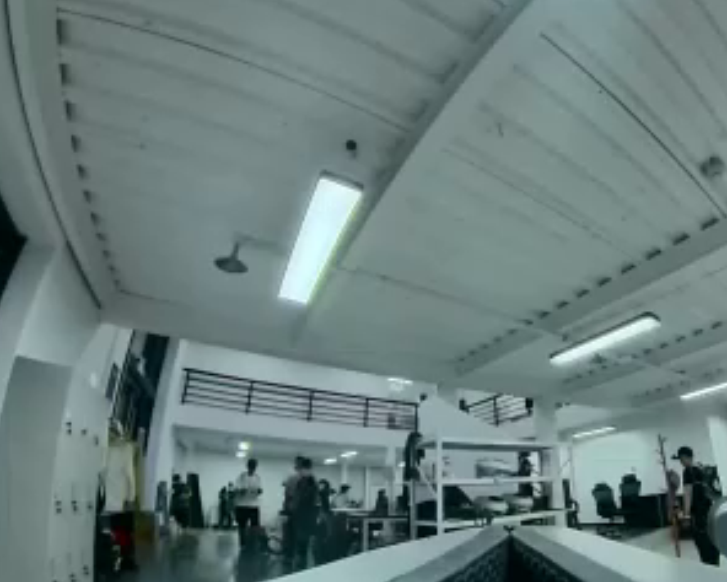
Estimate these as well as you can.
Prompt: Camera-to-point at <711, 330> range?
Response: Maybe 2.82 m.

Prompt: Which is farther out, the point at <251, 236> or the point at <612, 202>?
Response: The point at <251, 236>, I'd say.

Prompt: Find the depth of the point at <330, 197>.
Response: About 1.70 m from the camera.

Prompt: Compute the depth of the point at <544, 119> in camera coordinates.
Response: Its depth is about 1.54 m.

